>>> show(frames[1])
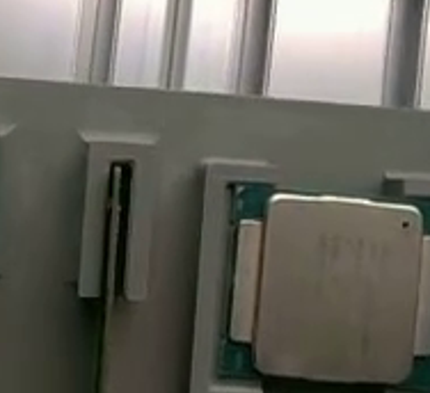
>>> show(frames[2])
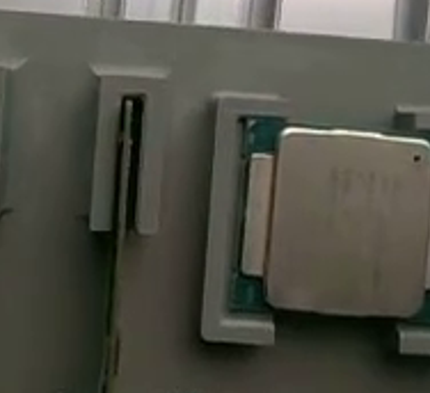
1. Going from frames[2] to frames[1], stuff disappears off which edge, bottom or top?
bottom
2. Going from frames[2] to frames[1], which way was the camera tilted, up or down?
up
